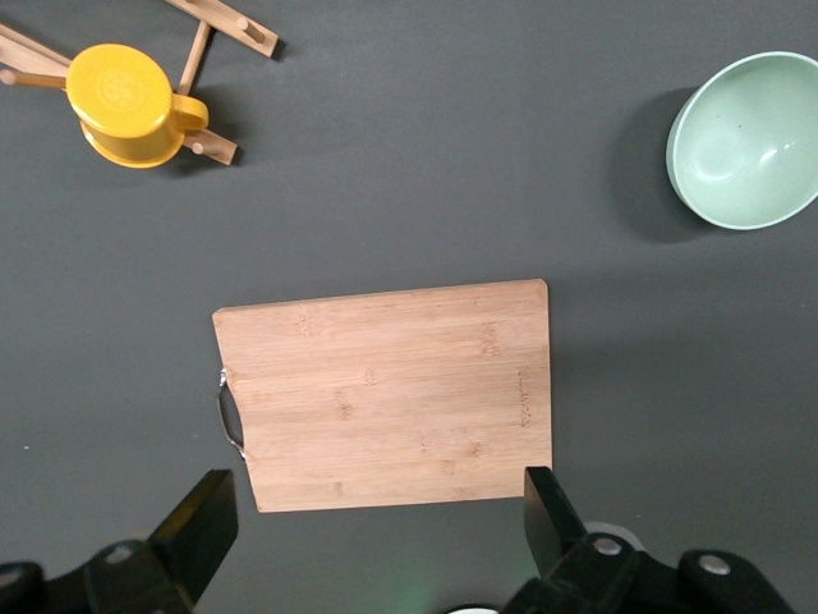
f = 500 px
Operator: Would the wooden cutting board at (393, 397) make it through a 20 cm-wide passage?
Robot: no
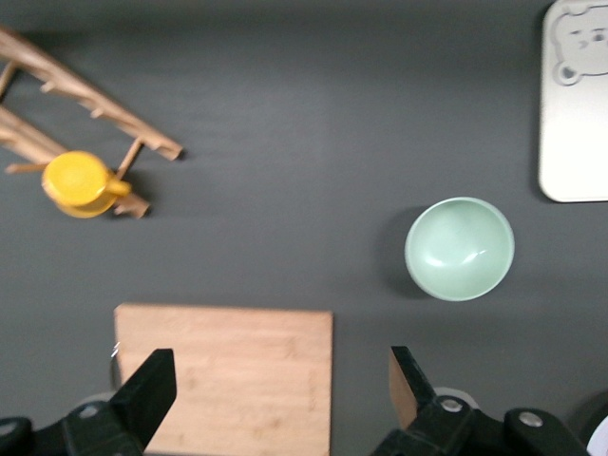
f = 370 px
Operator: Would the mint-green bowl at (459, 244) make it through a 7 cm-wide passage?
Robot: no
